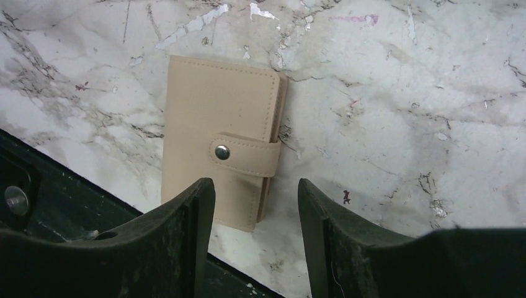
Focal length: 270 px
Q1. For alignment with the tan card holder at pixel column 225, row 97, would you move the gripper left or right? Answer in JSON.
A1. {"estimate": "left"}

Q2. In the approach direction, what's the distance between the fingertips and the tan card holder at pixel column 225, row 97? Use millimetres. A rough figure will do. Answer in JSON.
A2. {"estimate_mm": 48}

